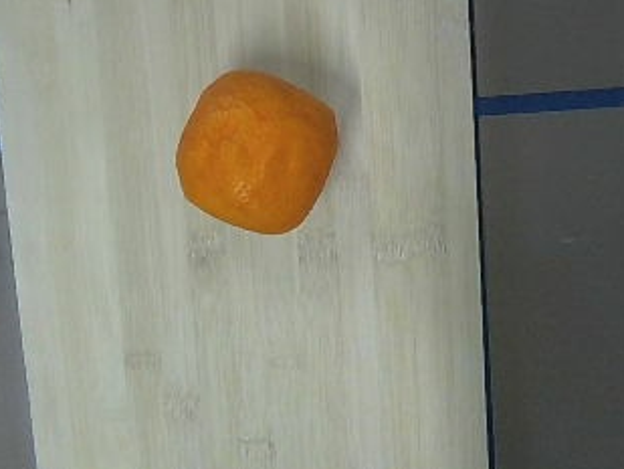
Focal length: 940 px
Query: How much is the width of the orange? Answer in mm. Format: JSON
Result: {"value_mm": 68}
